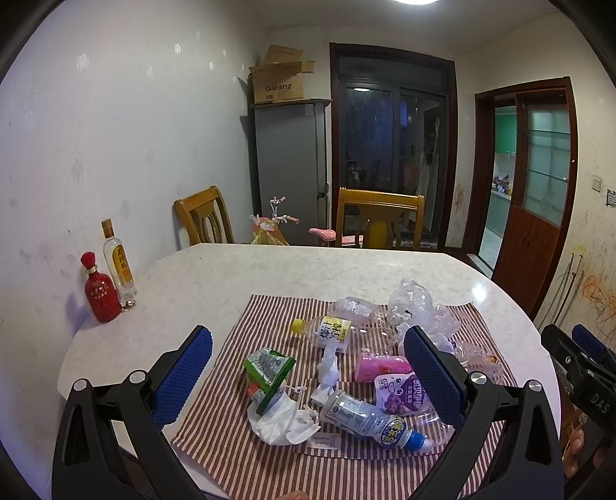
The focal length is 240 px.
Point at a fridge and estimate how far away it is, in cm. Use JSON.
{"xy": [289, 165], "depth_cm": 185.7}
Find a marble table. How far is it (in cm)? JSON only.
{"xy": [308, 265], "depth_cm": 78.3}
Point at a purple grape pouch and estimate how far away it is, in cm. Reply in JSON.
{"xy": [400, 394], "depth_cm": 31.4}
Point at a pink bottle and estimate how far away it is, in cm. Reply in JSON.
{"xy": [379, 365], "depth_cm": 34.9}
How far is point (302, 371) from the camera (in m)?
0.406
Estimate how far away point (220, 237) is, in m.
1.330
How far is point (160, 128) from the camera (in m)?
0.775
